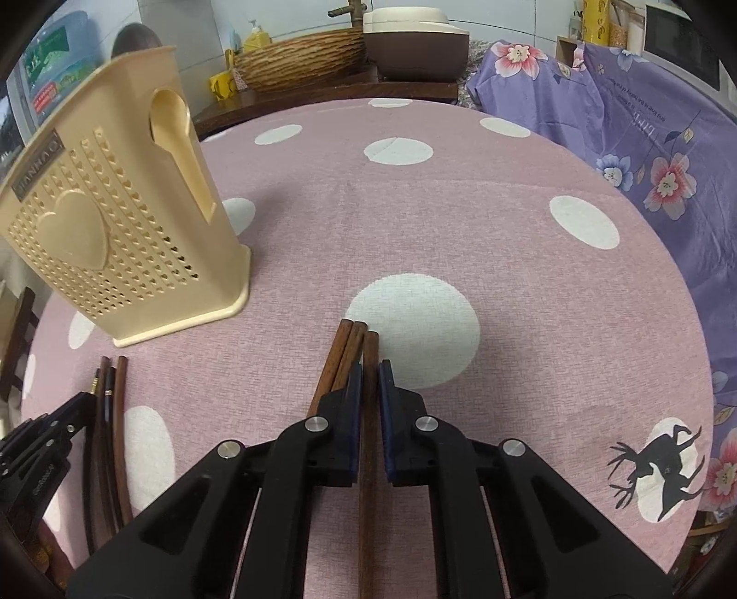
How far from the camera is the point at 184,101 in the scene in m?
0.097

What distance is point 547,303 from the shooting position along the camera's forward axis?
143 millimetres

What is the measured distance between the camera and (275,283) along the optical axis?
0.173 metres

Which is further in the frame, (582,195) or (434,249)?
(582,195)

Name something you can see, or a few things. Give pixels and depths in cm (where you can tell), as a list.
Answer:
- purple floral cloth [645,138]
- round table [461,231]: 18.4 cm
- wicker basket [300,60]: 47.4 cm
- brown wooden chopstick [370,355]: 13.3 cm

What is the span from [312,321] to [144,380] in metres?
0.126

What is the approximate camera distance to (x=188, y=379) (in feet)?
0.452

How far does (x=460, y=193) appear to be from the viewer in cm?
20.9

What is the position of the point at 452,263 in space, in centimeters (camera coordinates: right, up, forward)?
(5.1, 2.0, 16.7)

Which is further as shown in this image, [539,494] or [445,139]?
[445,139]

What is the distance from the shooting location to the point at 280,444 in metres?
0.064

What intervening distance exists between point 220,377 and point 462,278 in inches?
5.90

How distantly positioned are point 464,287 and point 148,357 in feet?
0.699

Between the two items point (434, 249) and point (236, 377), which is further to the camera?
point (434, 249)

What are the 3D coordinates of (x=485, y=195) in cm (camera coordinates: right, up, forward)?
(9.4, 8.3, 20.6)

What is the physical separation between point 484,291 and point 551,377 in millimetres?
62

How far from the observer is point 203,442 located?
116 millimetres

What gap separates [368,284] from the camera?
16.4 cm
